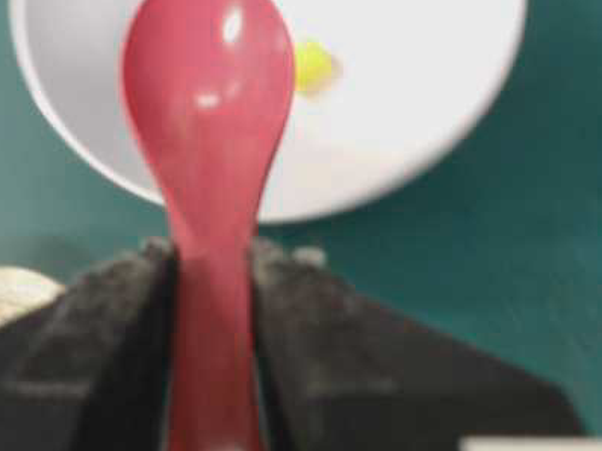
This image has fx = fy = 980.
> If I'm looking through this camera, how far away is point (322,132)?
338 mm
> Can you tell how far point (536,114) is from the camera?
353 mm
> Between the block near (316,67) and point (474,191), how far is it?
70 mm
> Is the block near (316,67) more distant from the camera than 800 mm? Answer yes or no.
no
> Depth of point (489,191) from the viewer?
347 mm
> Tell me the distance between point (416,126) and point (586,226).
78 mm
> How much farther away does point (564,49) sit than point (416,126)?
53 mm
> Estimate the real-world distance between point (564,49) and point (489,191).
60 mm
